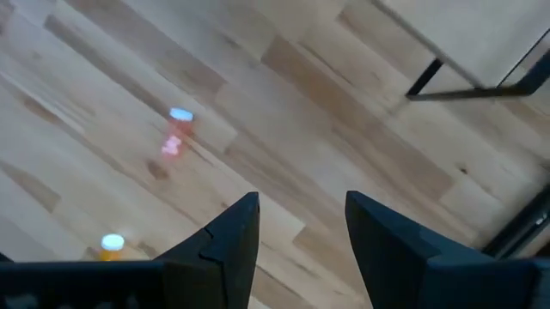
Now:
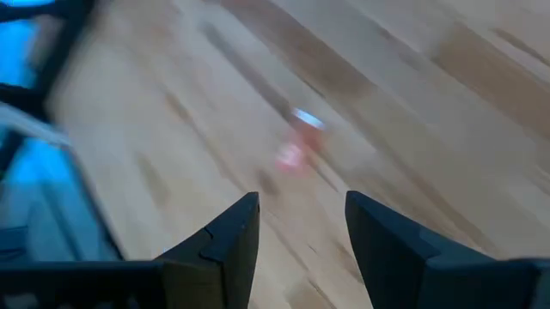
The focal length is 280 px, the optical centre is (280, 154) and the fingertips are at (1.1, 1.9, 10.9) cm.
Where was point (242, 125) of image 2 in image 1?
[124, 125]
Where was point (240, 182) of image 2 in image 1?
[134, 174]
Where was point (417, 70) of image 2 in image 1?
[255, 71]
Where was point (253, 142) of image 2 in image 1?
[137, 139]
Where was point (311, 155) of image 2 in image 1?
[190, 142]
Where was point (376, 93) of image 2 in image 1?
[227, 87]
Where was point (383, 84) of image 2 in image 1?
[232, 80]
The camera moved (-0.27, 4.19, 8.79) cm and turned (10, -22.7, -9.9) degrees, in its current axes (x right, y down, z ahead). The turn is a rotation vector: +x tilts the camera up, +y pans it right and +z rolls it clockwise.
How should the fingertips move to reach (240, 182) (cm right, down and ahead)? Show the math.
Match in image 1: (134, 174)
Lens distortion: small
Without the rotation = (134, 174) rotated by (-10, 22.7, 9.9) degrees = (249, 205)
Parallax in y = 205 - 182 = 23 px
Pixels from centre = 205 - 154 = 51 px
Depth = (focal length · move down - pixels from centre · move ahead) / parallax = (280 · 4.19 - 51 · 8.79) / 23 = (1173.2 - 448.29) / 23 = 724.91 / 23 = 31.5 cm
Right of the camera = (x - centre x) · depth / focal length = (240 - 280) · 31.5 / 280 = -4.5 cm
Down from the camera = (y - centre y) · depth / focal length = (182 - 154) · 31.5 / 280 = 3.1 cm
From the fingertips = (right, down, depth) - fingertips = (-4.5, 3.1, 31.5) - (1.1, 1.9, 10.9) = (-5.6, 1.2, 20.6) cm
Would closing now pinch that exact spot? no
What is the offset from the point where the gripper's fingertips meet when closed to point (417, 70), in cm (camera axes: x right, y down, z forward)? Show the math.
Match in image 1: (255, 71)
Lens distortion: small
Without the rotation = (255, 71) rotated by (-10, 22.7, 9.9) degrees = (378, 126)
Parallax in y = 126 - 70 = 56 px
Pixels from centre = 126 - 154 = -28 px
Depth = (focal length · move down - pixels from centre · move ahead) / parallax = (280 · 4.19 - (-28) · 8.79) / 56 = (1173.2 - (-246.12)) / 56 = 1419.32 / 56 = 25.3 cm
Right of the camera = (x - centre x) · depth / focal length = (417 - 280) · 25.3 / 280 = 12.4 cm
Down from the camera = (y - centre y) · depth / focal length = (70 - 154) · 25.3 / 280 = -7.6 cm
From the fingertips = (right, down, depth) - fingertips = (12.4, -7.6, 25.3) - (1.1, 1.9, 10.9) = (11.3, -9.5, 14.4) cm
Would closing now pinch that exact spot? no
